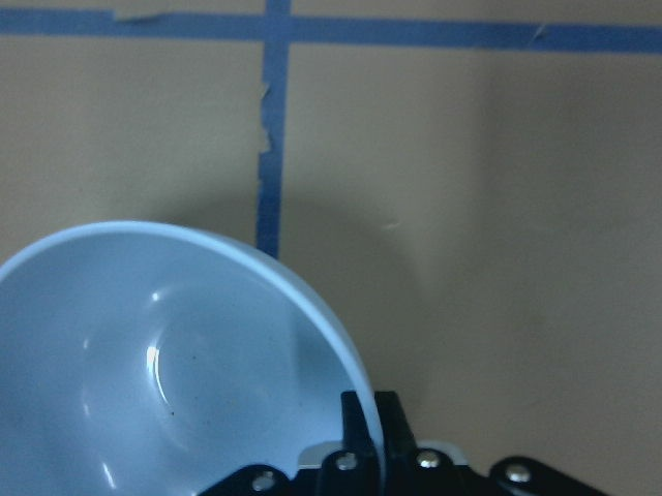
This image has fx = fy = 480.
**Question:** Is it more than 10cm from the camera to point (624, 327)?
**Answer:** yes

**Question:** For the log: distance between point (624, 327) and the blue bowl at (156, 352)? Reply in plain English.
**Answer:** About 19.6cm.

**Question:** So how far away from us is the blue bowl at (156, 352) in this picture? Reply in plain English.
**Answer:** Approximately 19.6cm.

**Question:** How far does point (244, 221) lie from the point of view of this shot? Reply in plain English.
**Answer:** Depth: 20.0cm.

